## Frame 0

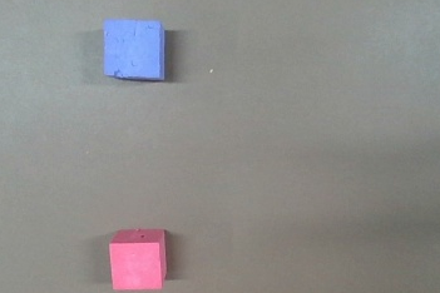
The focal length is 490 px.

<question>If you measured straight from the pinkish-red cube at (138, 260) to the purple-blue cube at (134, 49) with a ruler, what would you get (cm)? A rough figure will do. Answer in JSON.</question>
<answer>{"estimate_cm": 24}</answer>
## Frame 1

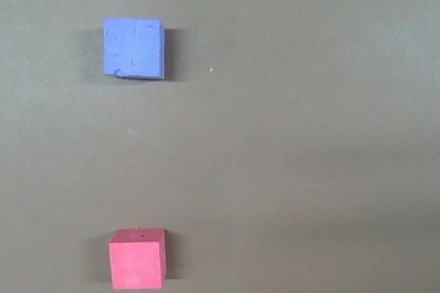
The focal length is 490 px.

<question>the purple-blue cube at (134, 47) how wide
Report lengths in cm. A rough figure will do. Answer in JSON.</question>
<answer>{"estimate_cm": 7}</answer>
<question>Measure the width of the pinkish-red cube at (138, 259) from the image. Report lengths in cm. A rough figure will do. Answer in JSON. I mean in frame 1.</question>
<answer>{"estimate_cm": 7}</answer>
